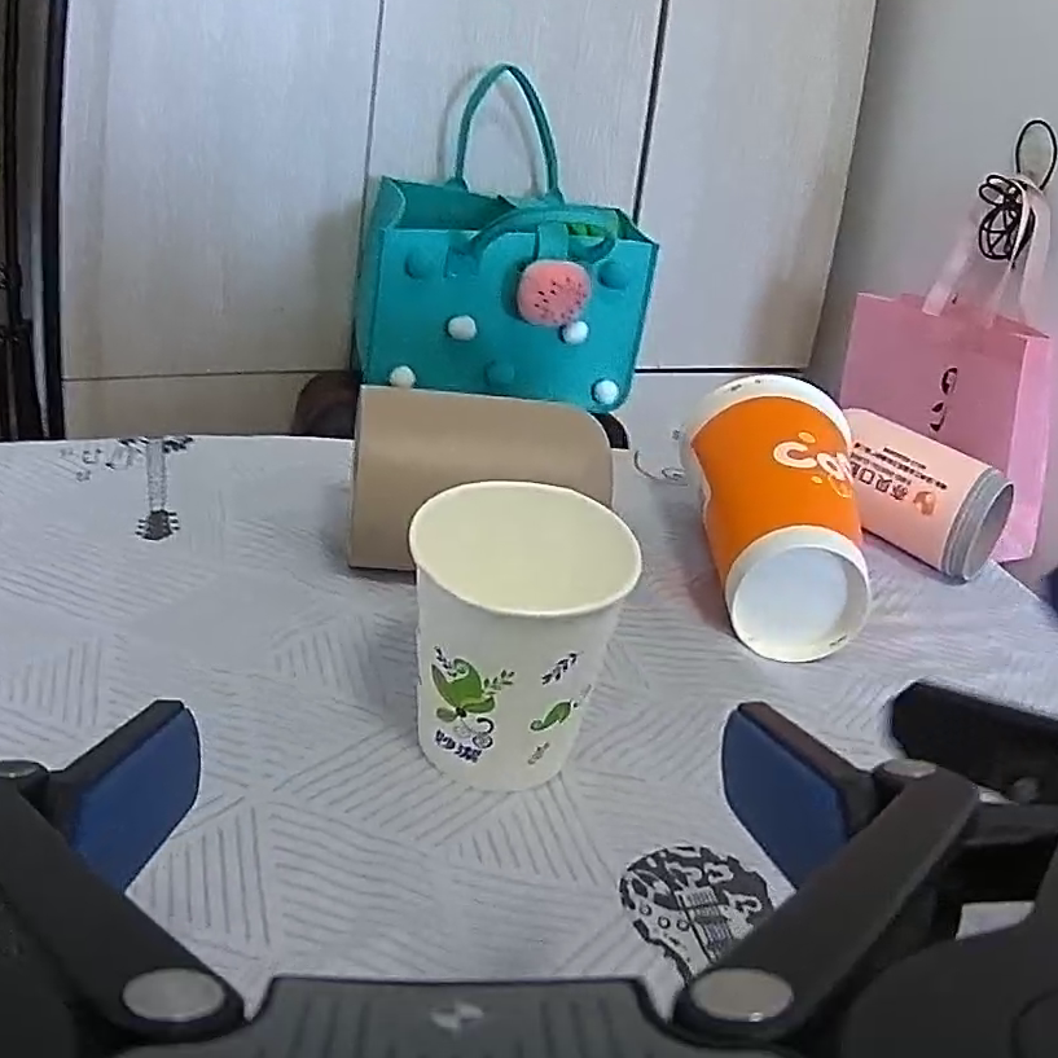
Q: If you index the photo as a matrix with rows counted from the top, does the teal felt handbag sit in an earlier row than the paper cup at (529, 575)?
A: yes
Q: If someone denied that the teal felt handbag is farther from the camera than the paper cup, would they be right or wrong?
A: wrong
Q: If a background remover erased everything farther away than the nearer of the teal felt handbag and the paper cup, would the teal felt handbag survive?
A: no
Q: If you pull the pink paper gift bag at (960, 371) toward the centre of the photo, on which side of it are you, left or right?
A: left
